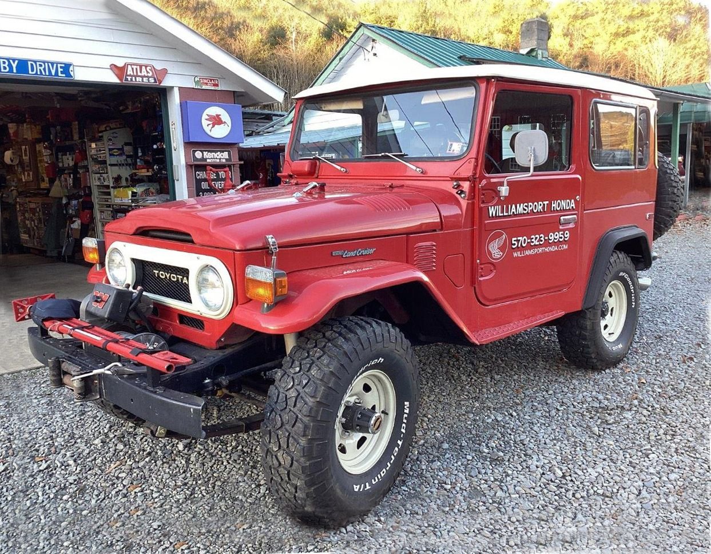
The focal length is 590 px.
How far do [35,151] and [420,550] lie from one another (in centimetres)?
1113

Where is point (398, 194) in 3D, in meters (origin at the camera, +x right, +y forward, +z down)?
(0.24, 3.33, -0.47)

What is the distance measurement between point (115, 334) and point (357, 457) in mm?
1312

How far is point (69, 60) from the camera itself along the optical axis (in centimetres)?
647

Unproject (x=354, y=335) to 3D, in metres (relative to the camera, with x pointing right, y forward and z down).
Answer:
(-0.01, 2.65, 0.26)

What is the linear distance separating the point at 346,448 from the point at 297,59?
2734 centimetres

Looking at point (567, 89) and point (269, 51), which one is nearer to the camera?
point (567, 89)

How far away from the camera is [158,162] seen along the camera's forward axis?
898 centimetres

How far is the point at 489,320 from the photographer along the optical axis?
142 inches

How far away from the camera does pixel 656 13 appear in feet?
98.8

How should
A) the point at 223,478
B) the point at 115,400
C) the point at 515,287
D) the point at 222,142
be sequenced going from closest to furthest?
1. the point at 115,400
2. the point at 223,478
3. the point at 515,287
4. the point at 222,142

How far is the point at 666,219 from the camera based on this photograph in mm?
5477

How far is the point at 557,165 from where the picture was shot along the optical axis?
393 cm

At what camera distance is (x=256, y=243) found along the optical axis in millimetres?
2582

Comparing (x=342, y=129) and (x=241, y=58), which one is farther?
(x=241, y=58)

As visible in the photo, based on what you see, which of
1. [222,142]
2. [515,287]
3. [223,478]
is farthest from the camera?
[222,142]

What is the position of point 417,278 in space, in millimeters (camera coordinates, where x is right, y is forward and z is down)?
(304, 2891, 7)

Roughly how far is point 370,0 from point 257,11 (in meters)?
6.18

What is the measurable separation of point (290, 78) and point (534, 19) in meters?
14.4

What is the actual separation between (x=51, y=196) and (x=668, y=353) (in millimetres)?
10096

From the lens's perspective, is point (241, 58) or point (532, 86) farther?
point (241, 58)

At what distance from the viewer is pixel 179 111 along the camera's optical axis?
7535 mm

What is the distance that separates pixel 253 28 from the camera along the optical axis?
29.7 meters
